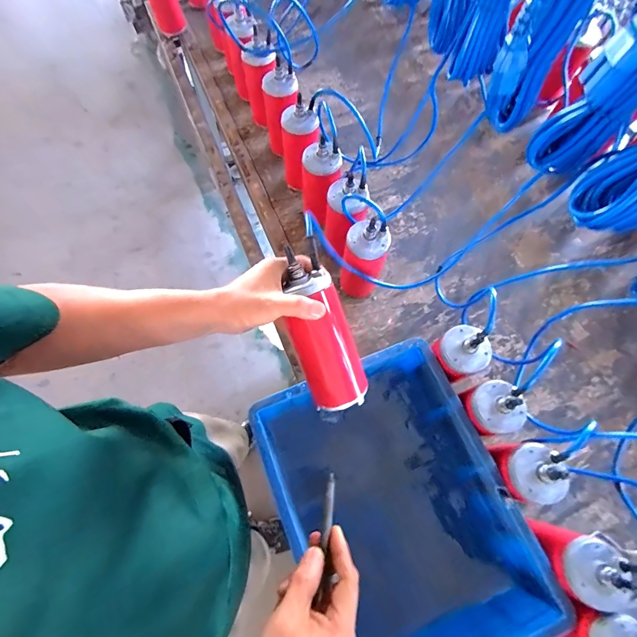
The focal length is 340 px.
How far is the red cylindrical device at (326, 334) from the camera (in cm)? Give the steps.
Opposite edges: (287, 244), (345, 409)
Real size ≈ 22.6 cm
Apparent size = √((345 − 287)² + (409 − 244)²) = 175 px
Depth = focal length × real size ÷ apparent size = 340 × 22.6 ÷ 175 = 43.9 cm
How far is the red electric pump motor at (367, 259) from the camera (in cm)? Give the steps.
Opposite edges: (374, 217), (358, 298)
Real size ≈ 15.7 cm
Apparent size = √((374 − 358)² + (298 − 217)²) = 83 px
Depth = focal length × real size ÷ apparent size = 340 × 15.7 ÷ 83 = 64.3 cm
